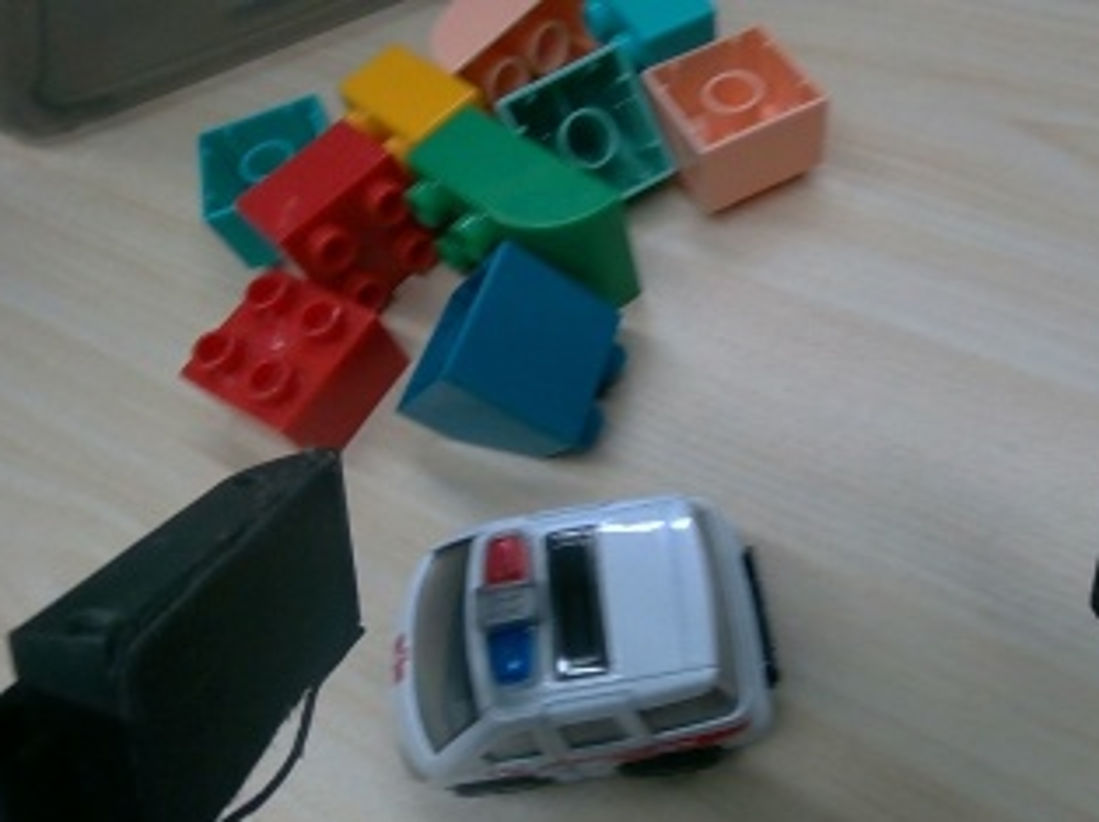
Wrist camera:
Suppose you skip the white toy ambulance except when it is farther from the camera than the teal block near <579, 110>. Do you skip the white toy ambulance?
yes
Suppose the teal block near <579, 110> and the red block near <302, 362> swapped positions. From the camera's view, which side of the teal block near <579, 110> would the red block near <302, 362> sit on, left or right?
right
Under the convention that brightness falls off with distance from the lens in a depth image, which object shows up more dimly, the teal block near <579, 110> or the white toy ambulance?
the teal block
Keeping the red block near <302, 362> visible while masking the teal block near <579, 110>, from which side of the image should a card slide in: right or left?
right
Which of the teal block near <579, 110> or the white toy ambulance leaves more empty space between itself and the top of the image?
the white toy ambulance
